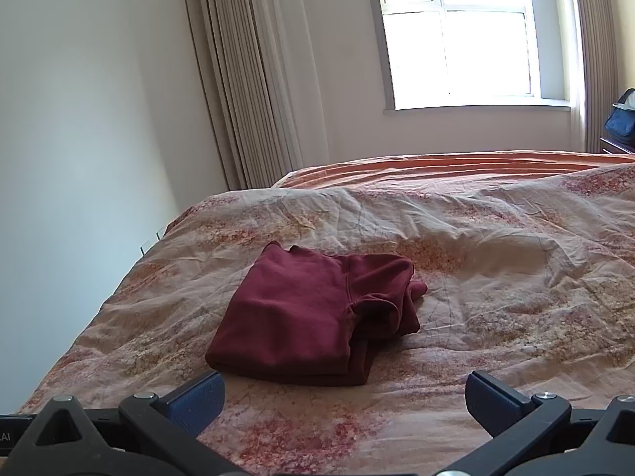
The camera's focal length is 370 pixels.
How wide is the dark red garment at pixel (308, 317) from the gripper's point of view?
25.6cm
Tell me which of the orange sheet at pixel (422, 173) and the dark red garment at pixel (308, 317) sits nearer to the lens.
the dark red garment
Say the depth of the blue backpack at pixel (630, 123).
173.4cm
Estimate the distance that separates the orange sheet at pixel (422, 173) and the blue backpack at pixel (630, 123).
168.6cm
